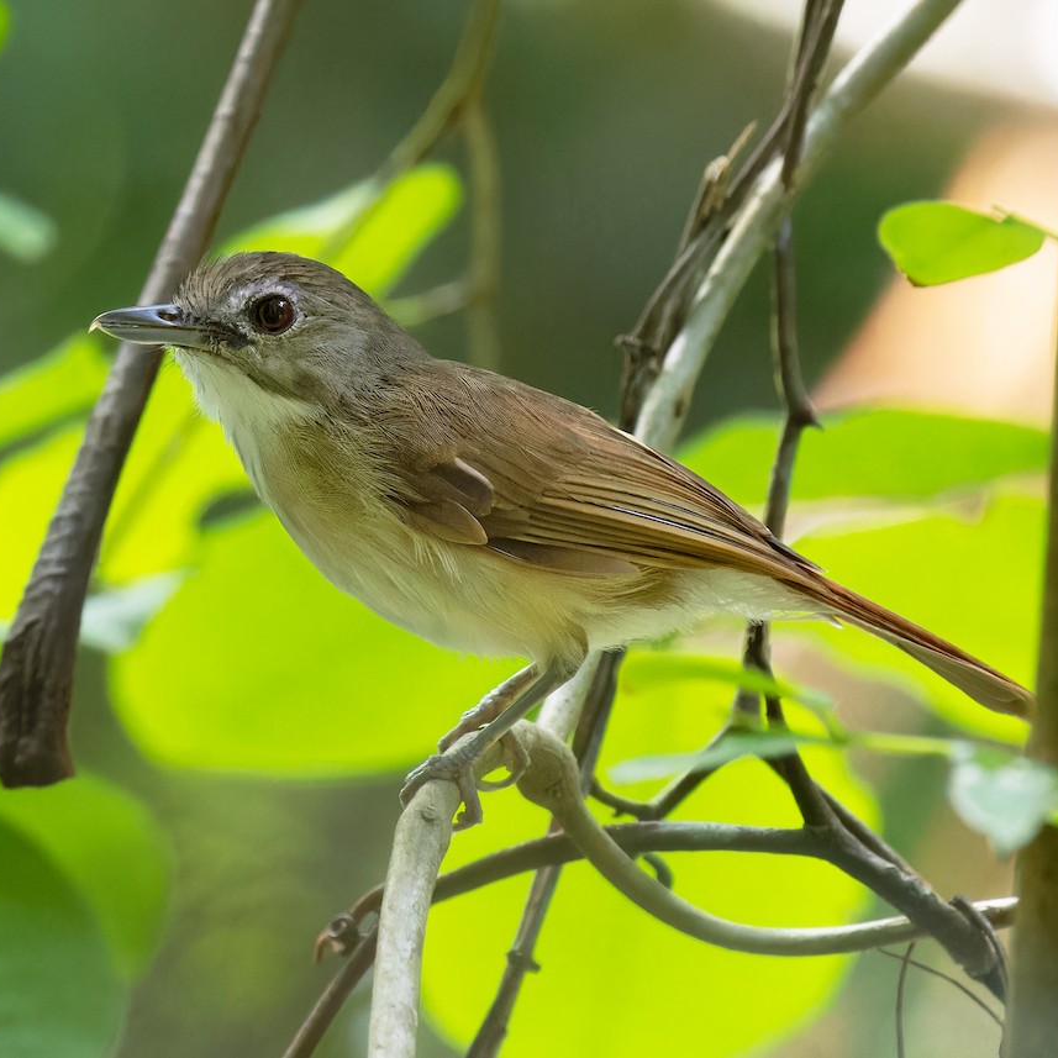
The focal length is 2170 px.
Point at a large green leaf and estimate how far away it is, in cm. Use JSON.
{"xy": [632, 947], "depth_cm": 40.2}
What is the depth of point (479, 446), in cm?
42.2
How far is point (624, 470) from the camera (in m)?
0.419
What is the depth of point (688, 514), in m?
0.413
